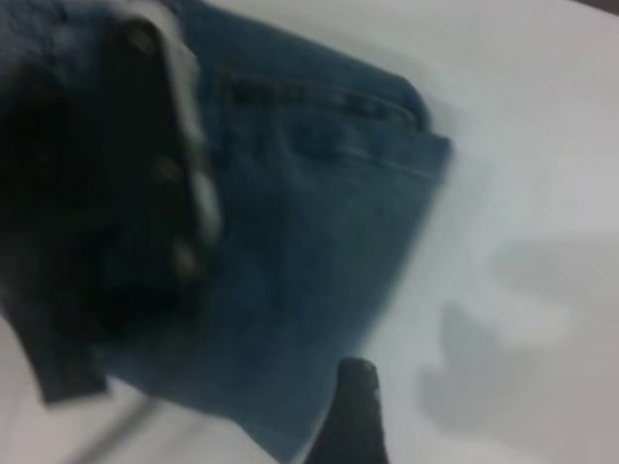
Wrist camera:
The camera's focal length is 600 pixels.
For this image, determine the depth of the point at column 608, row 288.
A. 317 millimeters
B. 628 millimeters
A.

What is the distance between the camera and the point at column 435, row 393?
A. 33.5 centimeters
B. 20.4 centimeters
A.

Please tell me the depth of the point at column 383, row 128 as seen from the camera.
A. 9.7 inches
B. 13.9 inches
B.

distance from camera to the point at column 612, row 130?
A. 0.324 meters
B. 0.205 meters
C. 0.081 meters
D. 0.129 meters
A.

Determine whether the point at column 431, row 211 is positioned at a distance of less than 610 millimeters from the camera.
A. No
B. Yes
B.

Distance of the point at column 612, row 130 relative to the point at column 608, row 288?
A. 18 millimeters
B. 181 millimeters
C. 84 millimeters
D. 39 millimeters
C.

